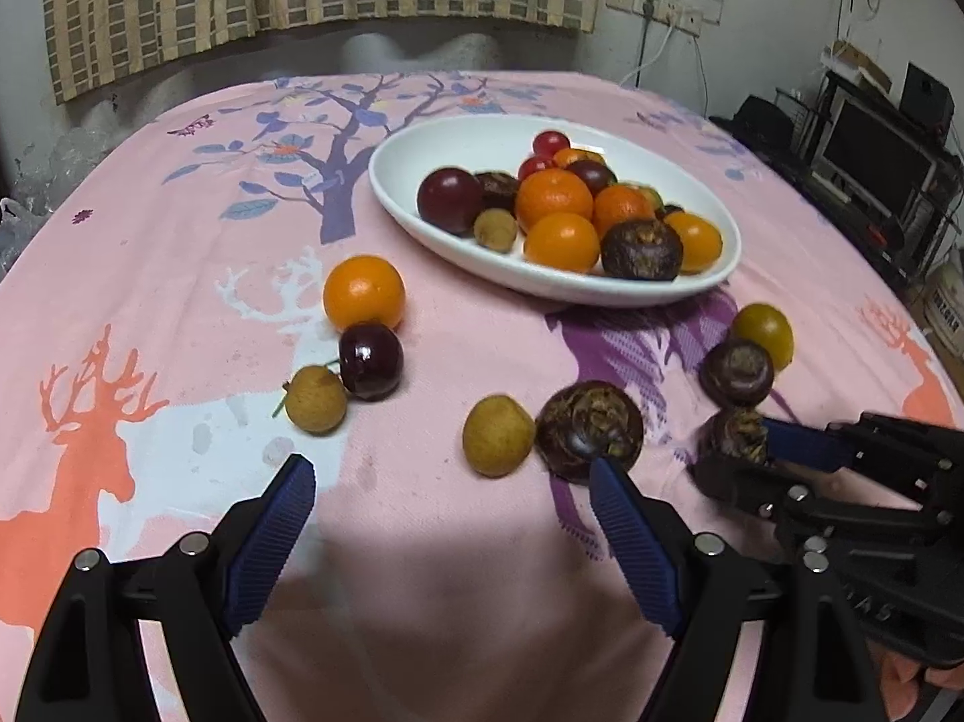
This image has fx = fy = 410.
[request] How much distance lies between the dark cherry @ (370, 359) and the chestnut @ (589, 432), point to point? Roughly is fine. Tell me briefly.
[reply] distance from the dark cherry @ (370, 359) to the chestnut @ (589, 432) is roughly 9cm
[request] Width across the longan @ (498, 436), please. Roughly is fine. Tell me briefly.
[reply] Edge to edge, the longan @ (498, 436) spans 3cm.
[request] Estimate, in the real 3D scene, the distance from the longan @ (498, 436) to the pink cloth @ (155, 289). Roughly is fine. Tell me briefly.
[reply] A straight line from the longan @ (498, 436) to the pink cloth @ (155, 289) would be 21cm long.
